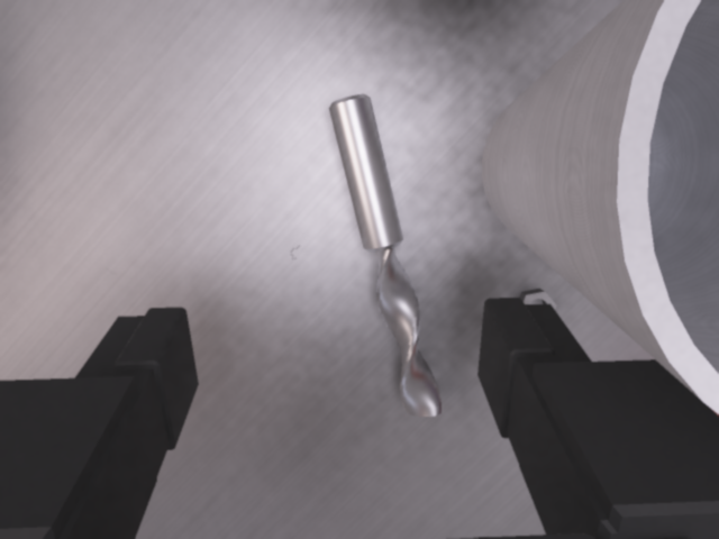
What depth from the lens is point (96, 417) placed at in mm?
87

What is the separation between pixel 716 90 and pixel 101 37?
15.5 centimetres

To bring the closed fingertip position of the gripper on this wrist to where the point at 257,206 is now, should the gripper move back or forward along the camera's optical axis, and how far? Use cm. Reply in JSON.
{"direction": "forward", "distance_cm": 3.6}

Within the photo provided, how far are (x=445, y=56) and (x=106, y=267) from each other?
4.56 inches

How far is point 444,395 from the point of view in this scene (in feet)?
0.570

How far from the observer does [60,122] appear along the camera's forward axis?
15.9cm

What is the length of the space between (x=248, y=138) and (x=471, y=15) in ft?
0.232

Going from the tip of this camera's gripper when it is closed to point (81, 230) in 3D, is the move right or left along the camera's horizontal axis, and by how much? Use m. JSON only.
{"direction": "left", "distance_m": 0.077}

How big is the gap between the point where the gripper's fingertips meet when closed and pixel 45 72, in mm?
114

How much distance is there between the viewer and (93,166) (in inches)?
6.35

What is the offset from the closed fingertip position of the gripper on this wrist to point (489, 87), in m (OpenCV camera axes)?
(0.041, -0.068, 0.030)

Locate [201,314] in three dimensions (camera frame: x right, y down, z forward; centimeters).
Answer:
(-4.8, 1.4, 16.9)

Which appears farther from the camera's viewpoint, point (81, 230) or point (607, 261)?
point (81, 230)

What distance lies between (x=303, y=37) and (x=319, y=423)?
0.114m

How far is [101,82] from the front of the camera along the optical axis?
0.157 m

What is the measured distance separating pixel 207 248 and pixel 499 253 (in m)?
0.086

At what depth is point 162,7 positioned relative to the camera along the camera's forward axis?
15.4 cm

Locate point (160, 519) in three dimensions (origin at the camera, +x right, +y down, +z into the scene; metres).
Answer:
(-0.064, 0.081, 0.181)

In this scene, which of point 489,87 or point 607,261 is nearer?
point 607,261

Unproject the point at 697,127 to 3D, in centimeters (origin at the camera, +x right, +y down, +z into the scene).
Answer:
(8.1, -3.4, 13.4)

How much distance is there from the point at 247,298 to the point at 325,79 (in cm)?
6.7

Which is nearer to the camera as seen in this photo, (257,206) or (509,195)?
(509,195)

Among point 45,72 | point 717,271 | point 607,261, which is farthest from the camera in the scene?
point 45,72

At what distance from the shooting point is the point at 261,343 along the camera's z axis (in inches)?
6.71

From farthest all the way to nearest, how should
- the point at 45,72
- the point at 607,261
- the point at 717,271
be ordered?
the point at 45,72
the point at 717,271
the point at 607,261

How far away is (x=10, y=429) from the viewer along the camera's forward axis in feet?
0.277

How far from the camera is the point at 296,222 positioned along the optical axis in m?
0.164
